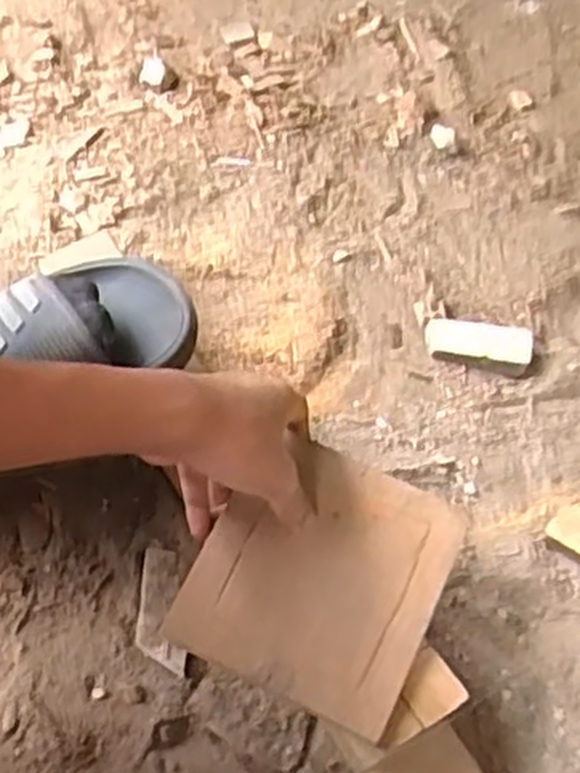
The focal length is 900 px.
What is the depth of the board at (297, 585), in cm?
48.6
